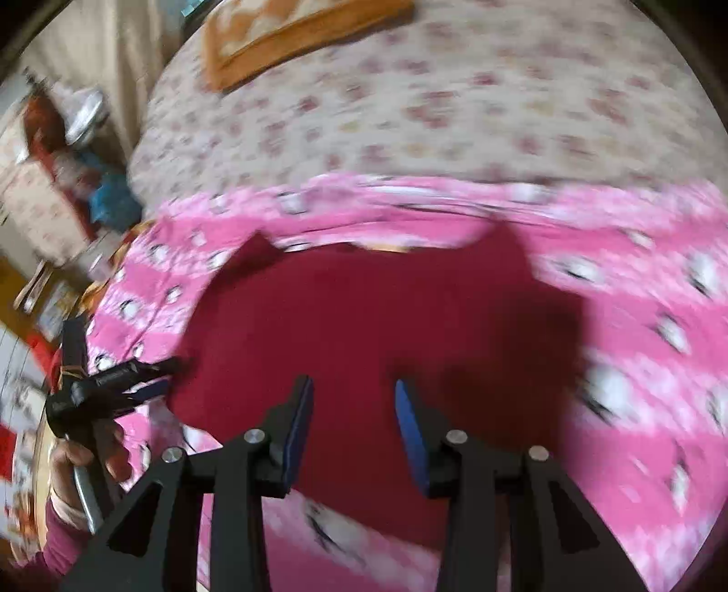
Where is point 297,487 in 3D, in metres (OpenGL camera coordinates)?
(-0.040, -0.131, -0.176)

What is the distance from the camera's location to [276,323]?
0.271 meters

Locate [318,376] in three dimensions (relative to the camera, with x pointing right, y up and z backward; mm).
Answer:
(-27, -54, -228)

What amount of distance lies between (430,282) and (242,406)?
20.8 centimetres

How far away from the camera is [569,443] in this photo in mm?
130

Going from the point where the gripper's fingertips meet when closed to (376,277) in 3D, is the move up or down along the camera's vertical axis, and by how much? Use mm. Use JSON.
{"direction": "up", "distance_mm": 70}

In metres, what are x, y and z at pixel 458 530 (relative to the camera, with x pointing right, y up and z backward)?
(0.024, -0.049, -0.045)

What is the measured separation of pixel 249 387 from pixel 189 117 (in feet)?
1.947

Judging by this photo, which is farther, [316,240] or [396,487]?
[316,240]

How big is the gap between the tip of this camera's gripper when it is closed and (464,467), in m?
0.073

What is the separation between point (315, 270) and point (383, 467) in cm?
20.4

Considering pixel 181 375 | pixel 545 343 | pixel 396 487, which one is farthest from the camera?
pixel 181 375

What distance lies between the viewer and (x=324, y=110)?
0.333m

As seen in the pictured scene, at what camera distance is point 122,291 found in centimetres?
46.7

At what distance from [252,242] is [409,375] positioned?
10.08 inches

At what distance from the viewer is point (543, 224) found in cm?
25.0

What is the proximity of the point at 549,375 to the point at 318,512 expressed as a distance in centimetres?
19.7

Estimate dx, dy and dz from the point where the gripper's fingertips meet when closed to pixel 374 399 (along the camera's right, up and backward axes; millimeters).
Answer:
(16, -29, -71)

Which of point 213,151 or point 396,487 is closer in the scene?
point 396,487

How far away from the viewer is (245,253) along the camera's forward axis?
33.0 cm

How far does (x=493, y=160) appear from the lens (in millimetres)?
258

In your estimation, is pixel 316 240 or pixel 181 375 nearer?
pixel 181 375

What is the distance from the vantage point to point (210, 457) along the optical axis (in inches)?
2.77

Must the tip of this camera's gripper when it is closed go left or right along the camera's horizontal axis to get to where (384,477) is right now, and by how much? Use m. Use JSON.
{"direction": "right", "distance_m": 0.021}

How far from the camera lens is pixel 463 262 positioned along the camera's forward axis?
24.2 cm

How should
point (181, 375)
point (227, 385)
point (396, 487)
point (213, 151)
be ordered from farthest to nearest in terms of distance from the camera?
point (213, 151) > point (181, 375) > point (227, 385) > point (396, 487)

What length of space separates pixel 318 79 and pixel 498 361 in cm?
43.2
